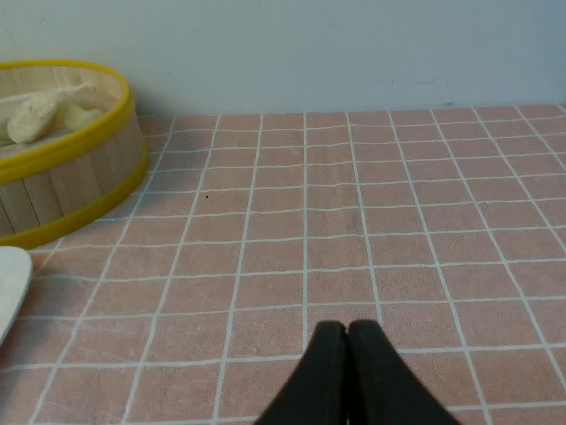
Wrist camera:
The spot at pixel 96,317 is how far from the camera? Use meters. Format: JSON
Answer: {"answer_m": 0.323}
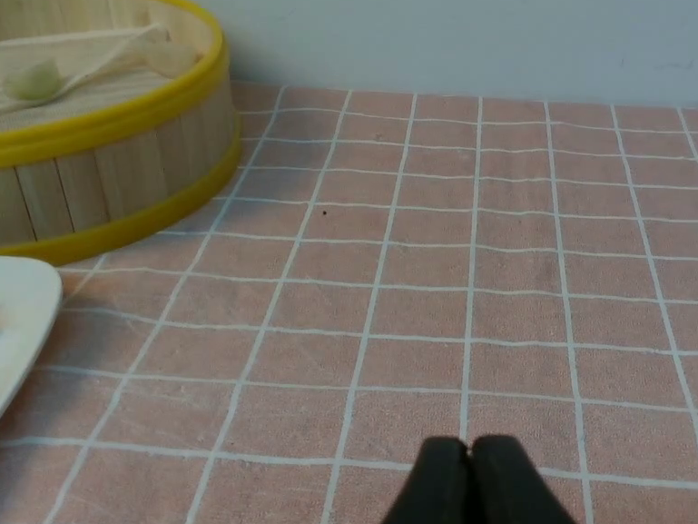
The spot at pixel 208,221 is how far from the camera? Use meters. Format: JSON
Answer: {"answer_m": 0.420}
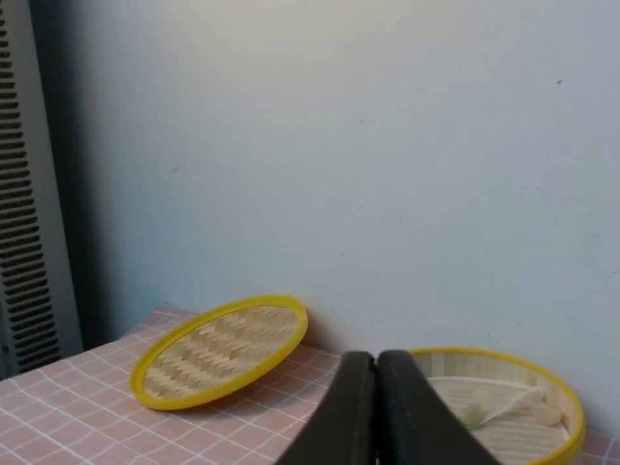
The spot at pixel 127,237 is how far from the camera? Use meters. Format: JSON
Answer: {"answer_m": 0.984}
